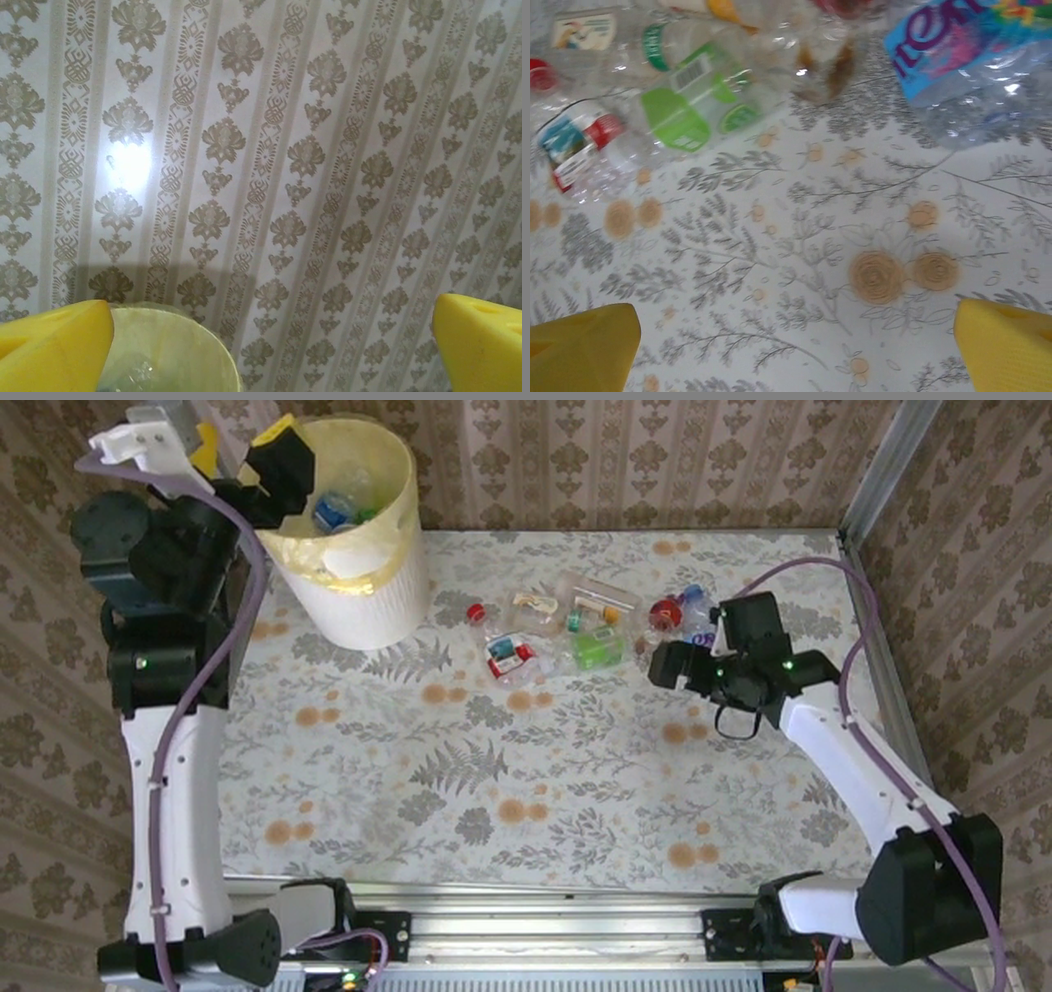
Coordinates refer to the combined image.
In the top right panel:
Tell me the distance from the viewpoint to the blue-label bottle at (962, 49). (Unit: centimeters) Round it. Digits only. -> 17
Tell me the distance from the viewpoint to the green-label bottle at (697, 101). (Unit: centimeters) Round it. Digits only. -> 23
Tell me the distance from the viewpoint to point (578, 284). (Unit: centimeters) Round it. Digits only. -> 34
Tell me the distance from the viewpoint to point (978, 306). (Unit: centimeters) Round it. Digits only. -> 8
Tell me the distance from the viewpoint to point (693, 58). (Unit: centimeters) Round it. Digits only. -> 23
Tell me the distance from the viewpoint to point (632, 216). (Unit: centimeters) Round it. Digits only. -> 32
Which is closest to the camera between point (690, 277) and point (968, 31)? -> point (968, 31)
